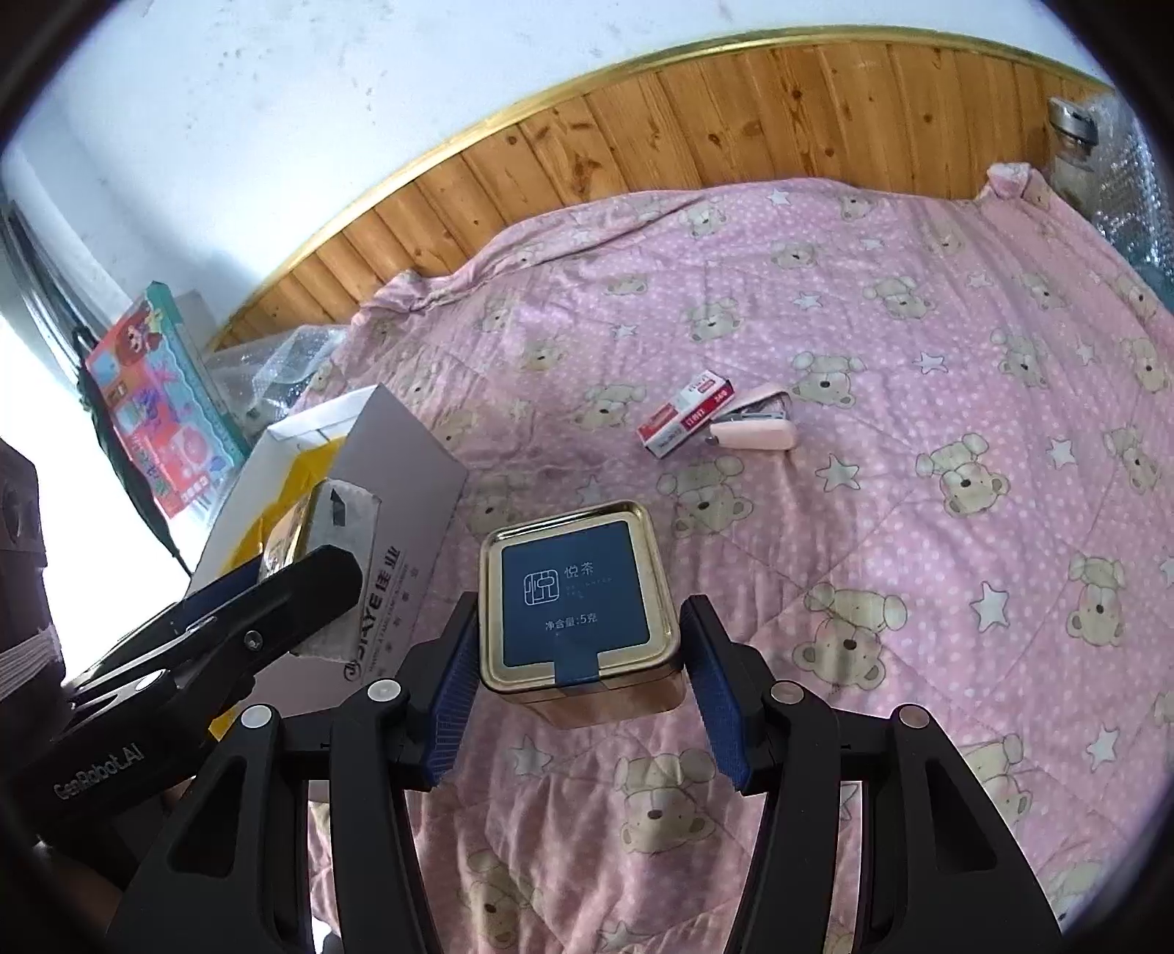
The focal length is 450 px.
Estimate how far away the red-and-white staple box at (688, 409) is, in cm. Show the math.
Real span: about 7.1 cm
Edge pixels: (646, 448), (725, 377)
Apparent span = sqrt((725 - 646)^2 + (448 - 377)^2) = 106 px
Depth = focal length * real span / apparent span = 450 * 7.1 / 106 = 30.1 cm
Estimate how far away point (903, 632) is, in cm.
18.2
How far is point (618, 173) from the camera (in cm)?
46.6
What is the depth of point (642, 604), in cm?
10.1
